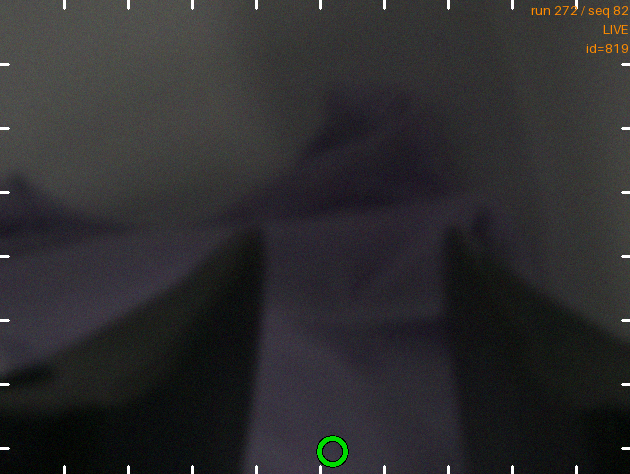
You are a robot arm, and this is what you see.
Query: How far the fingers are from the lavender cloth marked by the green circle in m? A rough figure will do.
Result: 0.11
